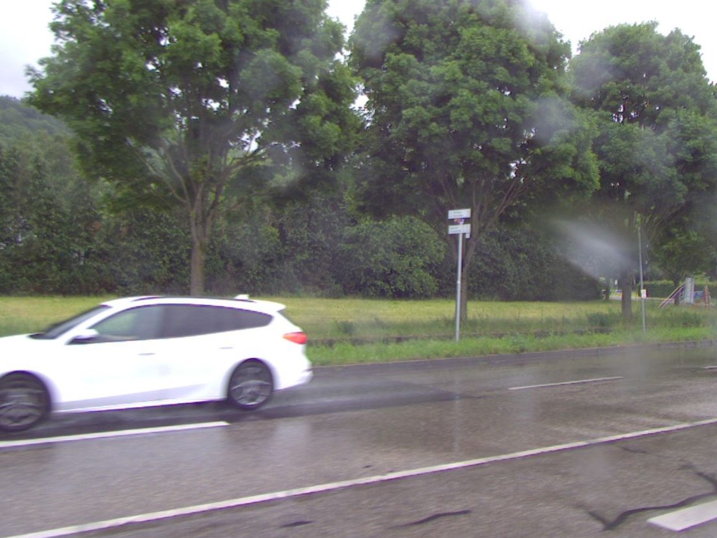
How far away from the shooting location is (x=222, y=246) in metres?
49.7

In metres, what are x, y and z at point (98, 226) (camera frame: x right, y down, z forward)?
(-18.04, -2.82, 45.34)

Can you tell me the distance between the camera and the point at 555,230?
2959 cm

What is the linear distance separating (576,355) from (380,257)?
38202mm

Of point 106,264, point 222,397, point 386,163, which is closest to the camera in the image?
point 222,397

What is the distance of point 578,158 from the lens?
21576 millimetres

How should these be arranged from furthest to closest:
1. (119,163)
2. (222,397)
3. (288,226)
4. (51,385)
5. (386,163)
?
(288,226)
(386,163)
(119,163)
(222,397)
(51,385)

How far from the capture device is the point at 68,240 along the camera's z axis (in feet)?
142

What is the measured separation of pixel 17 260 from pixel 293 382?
3890cm

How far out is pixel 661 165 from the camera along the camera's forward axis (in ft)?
75.0

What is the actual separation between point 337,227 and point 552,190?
104 ft

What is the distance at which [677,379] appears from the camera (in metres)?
11.2

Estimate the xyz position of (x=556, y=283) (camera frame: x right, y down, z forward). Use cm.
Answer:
(2110, 141, 6808)

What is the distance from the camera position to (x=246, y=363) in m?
8.51

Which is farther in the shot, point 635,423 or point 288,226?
point 288,226

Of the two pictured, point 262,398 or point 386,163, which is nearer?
point 262,398

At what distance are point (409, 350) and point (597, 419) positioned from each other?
6603mm

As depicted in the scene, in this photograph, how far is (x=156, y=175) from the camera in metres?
17.2

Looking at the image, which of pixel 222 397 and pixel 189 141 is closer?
pixel 222 397

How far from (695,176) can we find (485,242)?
1553 inches

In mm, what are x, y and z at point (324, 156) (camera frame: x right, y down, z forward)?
(-976, -3180, 19037)

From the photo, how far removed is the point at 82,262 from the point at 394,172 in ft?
102

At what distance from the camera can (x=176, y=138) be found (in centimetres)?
1700
